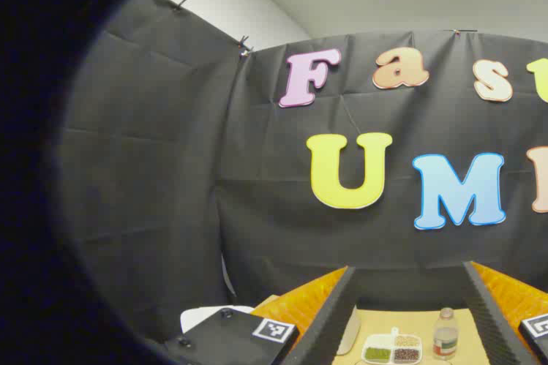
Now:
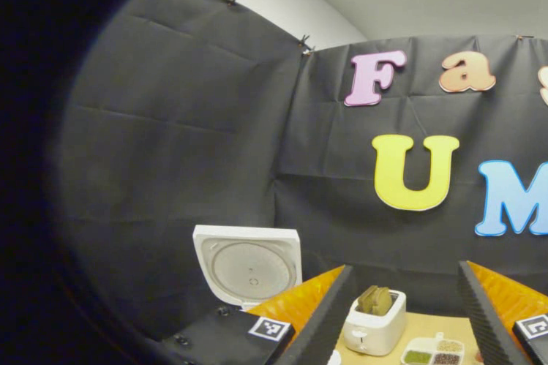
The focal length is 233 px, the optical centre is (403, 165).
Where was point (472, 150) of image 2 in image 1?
[405, 145]
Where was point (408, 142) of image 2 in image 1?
[342, 140]
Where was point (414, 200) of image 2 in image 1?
[351, 198]
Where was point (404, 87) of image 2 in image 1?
[337, 85]
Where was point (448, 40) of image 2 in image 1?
[384, 37]
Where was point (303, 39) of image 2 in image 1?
[242, 41]
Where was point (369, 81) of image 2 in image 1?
[303, 81]
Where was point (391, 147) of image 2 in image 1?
[326, 146]
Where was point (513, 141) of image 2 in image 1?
[447, 134]
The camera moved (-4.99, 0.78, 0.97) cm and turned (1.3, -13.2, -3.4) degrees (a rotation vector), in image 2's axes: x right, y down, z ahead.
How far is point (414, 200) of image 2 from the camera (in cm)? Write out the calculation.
Same point in image 1: (351, 198)
Lens distortion: too large to triangulate
Depth by eye: about 89.9 cm
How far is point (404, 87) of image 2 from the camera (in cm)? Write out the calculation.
Same point in image 1: (337, 85)
Lens distortion: too large to triangulate
Depth by eye: about 99.5 cm
